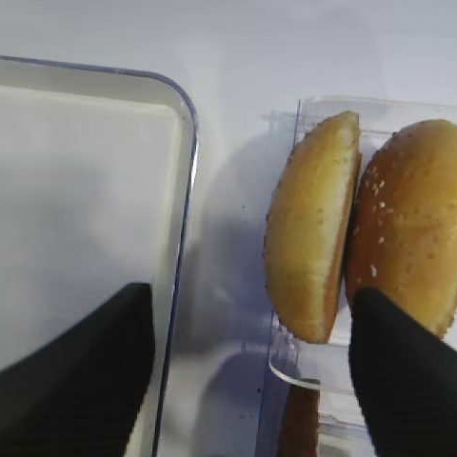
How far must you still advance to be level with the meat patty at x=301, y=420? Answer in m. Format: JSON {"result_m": 0.035}
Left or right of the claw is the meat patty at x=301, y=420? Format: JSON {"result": "right"}
